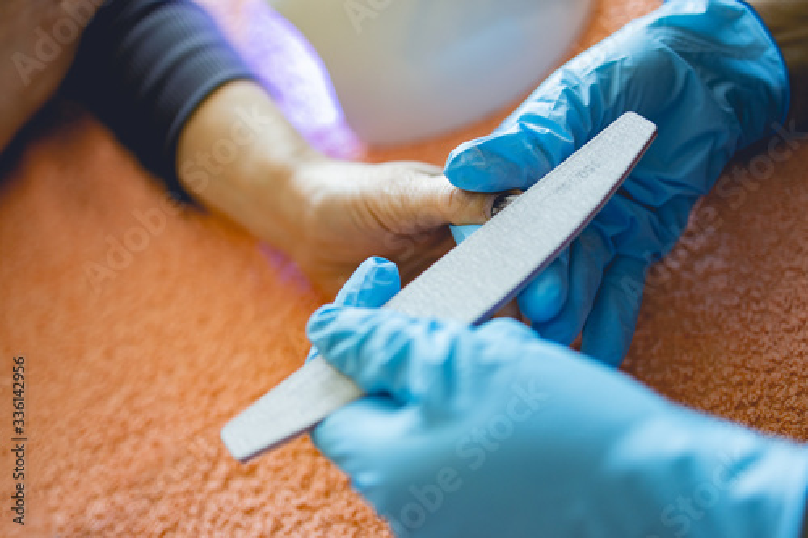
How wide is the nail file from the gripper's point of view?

2.4 centimetres

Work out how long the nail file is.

17.0 centimetres

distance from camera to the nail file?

23.9 centimetres

